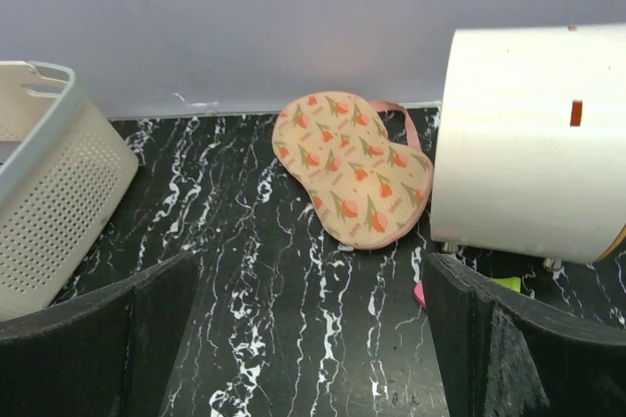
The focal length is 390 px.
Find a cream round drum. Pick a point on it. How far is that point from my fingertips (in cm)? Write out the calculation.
Where the fingertips would meet: at (308, 260), depth: about 14.9 cm
Cream round drum: at (552, 130), depth: about 30.9 cm
Forward = object depth - fingertip depth = 30.9 - 14.9 = 16.0 cm
Right of the fingertips: about 18.8 cm
Down from the fingertips: about -8.7 cm
Distance = sqrt(forward^2 + right^2 + down^2) = sqrt(16.0^2 + 18.8^2 + (-8.7)^2) = 26.2 cm
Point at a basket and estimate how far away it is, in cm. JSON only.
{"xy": [30, 221], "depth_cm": 51.8}
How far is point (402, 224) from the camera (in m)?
0.511
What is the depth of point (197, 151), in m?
0.707
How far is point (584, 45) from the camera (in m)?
0.325
